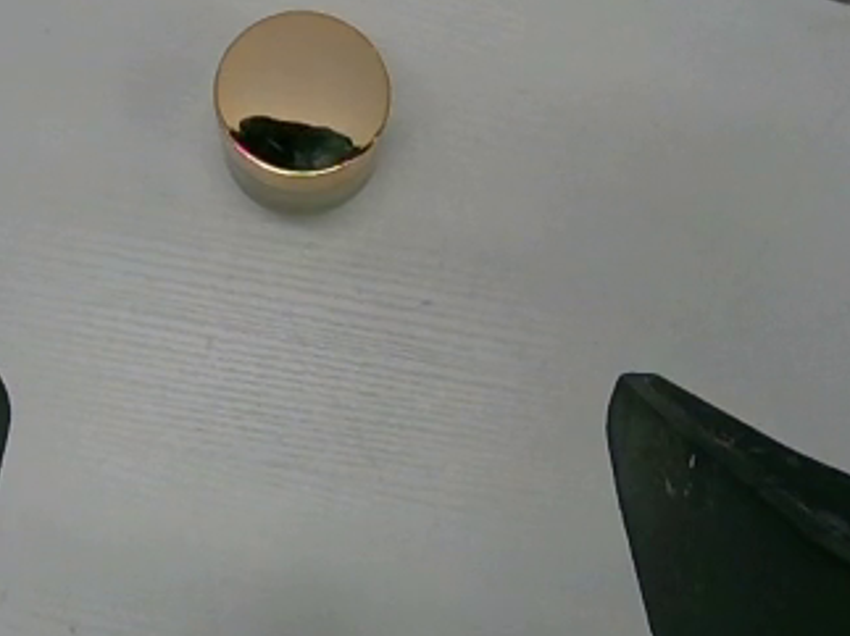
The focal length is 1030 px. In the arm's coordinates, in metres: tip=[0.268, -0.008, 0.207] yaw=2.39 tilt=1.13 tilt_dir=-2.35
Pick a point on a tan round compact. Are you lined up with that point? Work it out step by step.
Tan round compact: at (298, 80)
Where the gripper would land if lowered straight down: (289, 469)
Error right in the image ≈ 0.000 m
Error up in the image ≈ 0.115 m
Image right, in the arm's axes = (cos(yaw), sin(yaw)) = (cos(2.39), sin(2.39)) = (-0.731, 0.683)
Image up, in the arm's axes = (-sin(yaw), cos(yaw)) = (-0.683, -0.731)
Move = error right * image right + error up * image up = 0.000 * (-0.731, 0.683) + 0.115 * (-0.683, -0.731) = (-0.079, -0.084) m
Target = tip + move = (0.268, -0.008) + (-0.079, -0.084) = (0.189, -0.092) m
Distance to move = sqrt((-0.079)^2 + (-0.084)^2) = 0.115 m
Lined up (within 0.02 m)? 0.115 >= 0.02, so no
